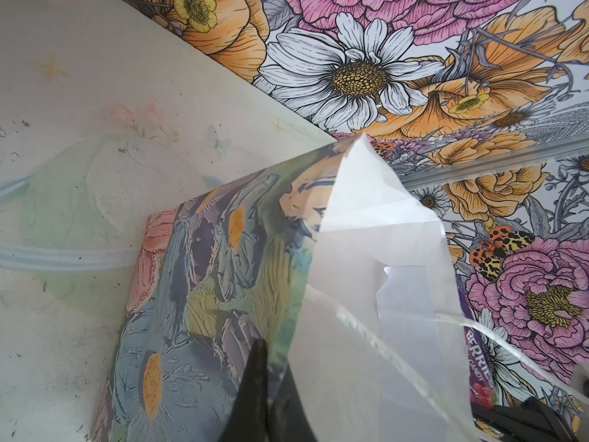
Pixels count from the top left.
I need to know which is nearer the camera, pixel x=175, y=190 or pixel x=507, y=88.

Pixel x=175, y=190 is in front.

Going by depth from the camera, is pixel x=53, y=306 the nearer one relative to pixel x=327, y=152? Yes or no?

No

Estimate how far from the lens pixel x=523, y=176 is.

30.6 inches or so.

What is the Euclidean distance between pixel x=77, y=258 and pixel x=489, y=371?

They're about 39.2 inches apart.

Distance from camera to pixel x=489, y=371: does it exceed 23 inches? Yes or no?

Yes

What distance separates pixel x=77, y=258 from the camera?

It's about 8.8 inches away.

How far off is pixel x=523, y=176 from pixel x=507, y=88?

The distance is about 15.1 inches.

